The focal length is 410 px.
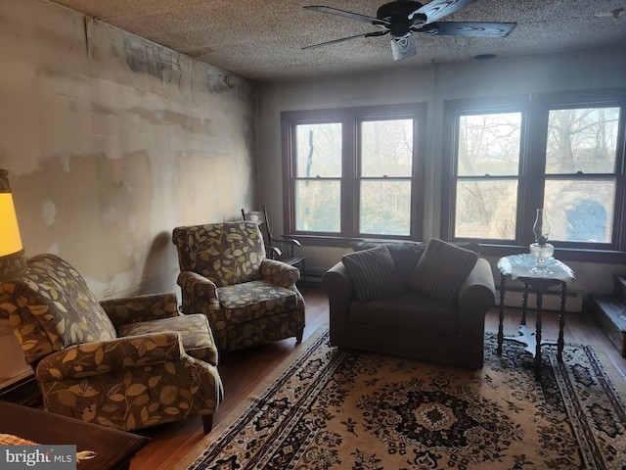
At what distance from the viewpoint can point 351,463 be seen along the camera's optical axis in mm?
2031

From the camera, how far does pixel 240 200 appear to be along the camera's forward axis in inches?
197

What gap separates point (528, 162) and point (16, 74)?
444 centimetres

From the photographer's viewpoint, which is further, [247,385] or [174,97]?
[174,97]

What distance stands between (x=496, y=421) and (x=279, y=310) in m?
1.71

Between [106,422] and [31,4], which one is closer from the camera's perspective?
[106,422]

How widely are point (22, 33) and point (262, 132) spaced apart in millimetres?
2961

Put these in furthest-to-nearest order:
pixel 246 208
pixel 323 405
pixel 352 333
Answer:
1. pixel 246 208
2. pixel 352 333
3. pixel 323 405

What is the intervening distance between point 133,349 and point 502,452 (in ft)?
6.40

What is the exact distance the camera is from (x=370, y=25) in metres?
3.28

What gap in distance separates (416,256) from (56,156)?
284cm

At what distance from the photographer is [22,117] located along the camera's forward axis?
2594mm

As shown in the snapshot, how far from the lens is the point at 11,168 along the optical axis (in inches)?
100

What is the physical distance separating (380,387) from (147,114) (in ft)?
9.59

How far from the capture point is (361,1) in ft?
9.25

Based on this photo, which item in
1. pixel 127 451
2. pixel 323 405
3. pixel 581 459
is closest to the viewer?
pixel 127 451

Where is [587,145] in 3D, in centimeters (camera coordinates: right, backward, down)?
(273, -407, -89)

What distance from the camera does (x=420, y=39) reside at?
143 inches

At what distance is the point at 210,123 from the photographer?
14.4 feet

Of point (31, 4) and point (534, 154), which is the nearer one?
point (31, 4)

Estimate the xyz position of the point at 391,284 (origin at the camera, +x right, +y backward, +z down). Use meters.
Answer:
(0.64, -3.32, 0.40)

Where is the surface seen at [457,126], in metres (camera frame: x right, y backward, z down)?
(1.59, -4.51, -1.19)

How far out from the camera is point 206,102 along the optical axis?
4.33m
